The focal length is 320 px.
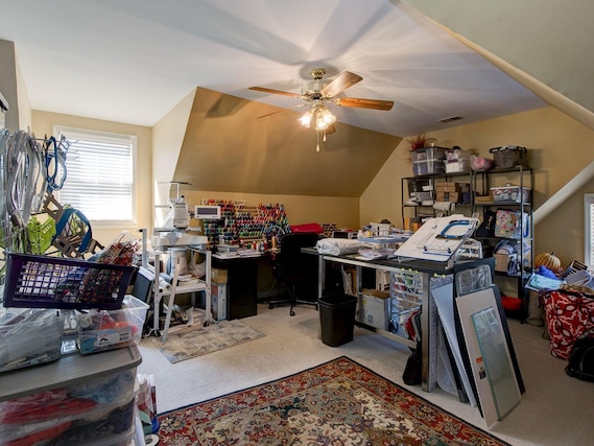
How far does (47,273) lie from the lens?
110 cm

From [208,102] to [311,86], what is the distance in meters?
1.17

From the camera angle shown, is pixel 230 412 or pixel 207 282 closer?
pixel 230 412

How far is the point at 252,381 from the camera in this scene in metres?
2.48

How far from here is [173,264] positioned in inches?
144

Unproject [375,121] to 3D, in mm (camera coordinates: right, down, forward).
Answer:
(1085, -1403, 4465)

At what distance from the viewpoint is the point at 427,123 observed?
178 inches

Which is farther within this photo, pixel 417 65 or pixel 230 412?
pixel 417 65

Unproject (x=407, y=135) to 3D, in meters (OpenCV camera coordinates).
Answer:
(1.79, -1.42, 5.20)

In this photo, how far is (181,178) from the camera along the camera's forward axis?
4285mm

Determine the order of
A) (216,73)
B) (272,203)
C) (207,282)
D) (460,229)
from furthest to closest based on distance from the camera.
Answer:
(272,203)
(207,282)
(216,73)
(460,229)

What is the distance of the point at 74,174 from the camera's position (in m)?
4.17

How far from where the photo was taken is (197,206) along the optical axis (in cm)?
407

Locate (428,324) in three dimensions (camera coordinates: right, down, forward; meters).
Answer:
(0.93, 0.72, 2.28)

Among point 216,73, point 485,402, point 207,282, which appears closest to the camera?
point 485,402

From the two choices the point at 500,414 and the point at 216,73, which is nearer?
the point at 500,414

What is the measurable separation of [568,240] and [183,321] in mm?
4740

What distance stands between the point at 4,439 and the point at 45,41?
8.94ft

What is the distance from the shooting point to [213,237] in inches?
176

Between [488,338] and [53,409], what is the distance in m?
2.39

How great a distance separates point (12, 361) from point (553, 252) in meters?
5.08

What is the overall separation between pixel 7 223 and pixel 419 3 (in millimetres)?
2297

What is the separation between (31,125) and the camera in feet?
12.7
